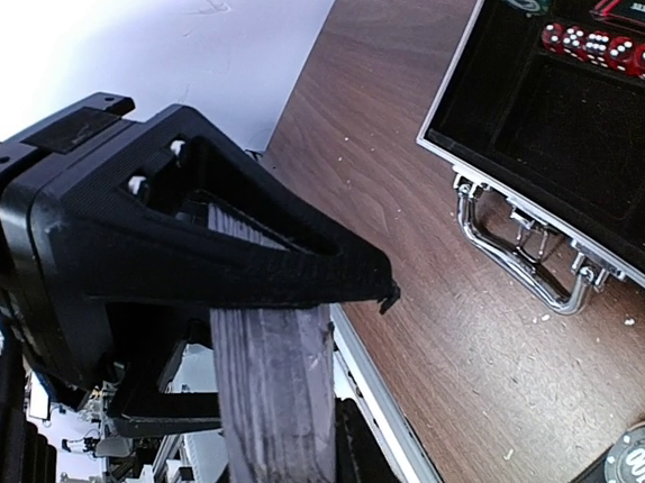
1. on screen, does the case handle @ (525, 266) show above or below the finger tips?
In the frame, the case handle @ (525, 266) is above the finger tips.
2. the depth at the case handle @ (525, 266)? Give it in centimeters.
I'd estimate 19.2 cm.
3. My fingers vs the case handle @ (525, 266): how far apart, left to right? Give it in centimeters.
It comes to 12.6 cm to the right.
